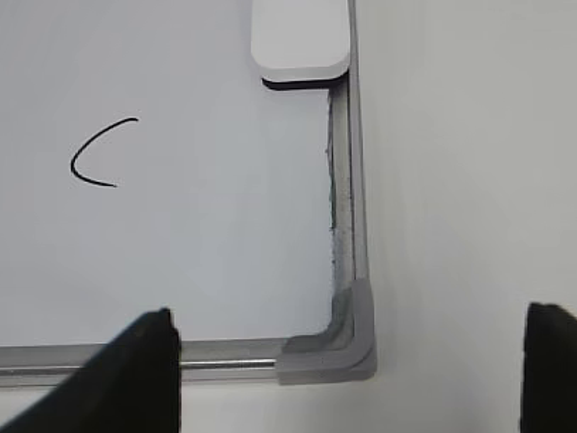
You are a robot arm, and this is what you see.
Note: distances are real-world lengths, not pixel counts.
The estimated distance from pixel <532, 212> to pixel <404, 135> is four inches.
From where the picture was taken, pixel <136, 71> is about eighteen inches away.
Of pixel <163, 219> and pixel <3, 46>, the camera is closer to pixel <163, 219>.
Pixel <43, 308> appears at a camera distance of fifteen inches.
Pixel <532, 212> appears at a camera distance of fifteen inches.
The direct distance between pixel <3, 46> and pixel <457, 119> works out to twelve inches.
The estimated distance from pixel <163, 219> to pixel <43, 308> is three inches.
